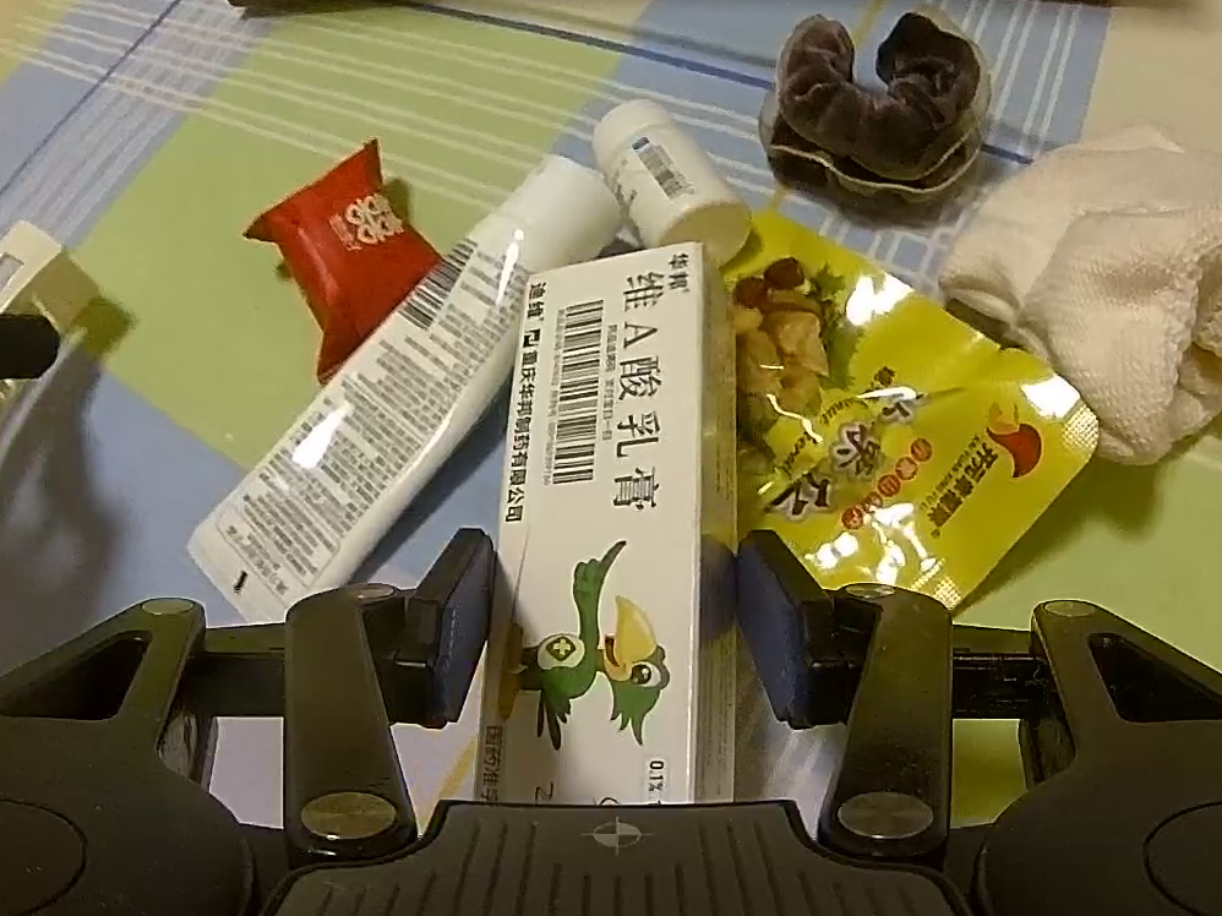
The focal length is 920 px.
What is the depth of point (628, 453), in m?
0.14
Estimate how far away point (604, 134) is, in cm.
24.2
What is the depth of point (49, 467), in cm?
23.6
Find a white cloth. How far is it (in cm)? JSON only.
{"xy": [1120, 282], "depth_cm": 16.1}
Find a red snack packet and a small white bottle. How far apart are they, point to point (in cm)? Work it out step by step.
Red snack packet: pixel (349, 257), depth ~ 23.0 cm
Small white bottle: pixel (667, 184), depth ~ 22.1 cm
Offset across the image ~ 8.3 cm
Depth offset = 23.0 - 22.1 = 0.9 cm
Distance = sqrt(offset across the image**2 + depth offset**2) = sqrt(8.3**2 + 0.9**2) = 8.3 cm
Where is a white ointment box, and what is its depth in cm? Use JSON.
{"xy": [612, 465], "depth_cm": 14.0}
